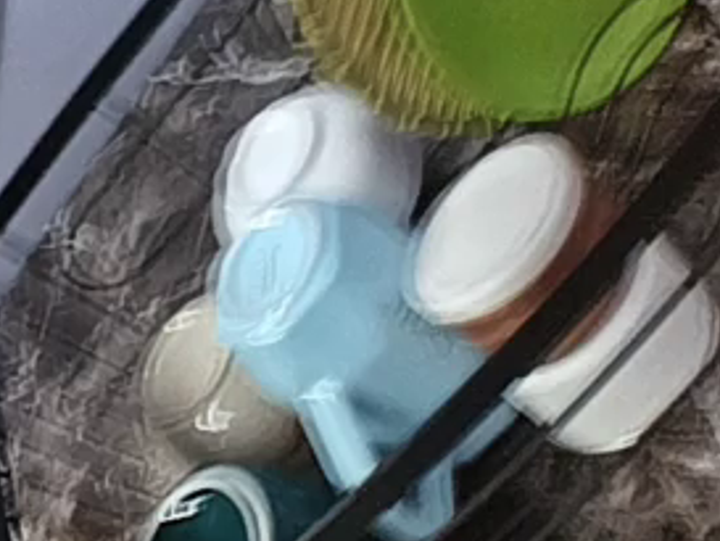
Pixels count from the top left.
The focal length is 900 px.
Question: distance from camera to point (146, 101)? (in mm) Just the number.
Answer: 752

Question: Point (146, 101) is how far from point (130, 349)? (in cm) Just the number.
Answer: 25.8

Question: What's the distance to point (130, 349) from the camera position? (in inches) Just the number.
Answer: 23.3

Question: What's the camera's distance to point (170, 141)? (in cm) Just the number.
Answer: 69.2

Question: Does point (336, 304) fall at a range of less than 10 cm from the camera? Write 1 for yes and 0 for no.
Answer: 0

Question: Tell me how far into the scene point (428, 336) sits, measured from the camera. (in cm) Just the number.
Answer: 30.7

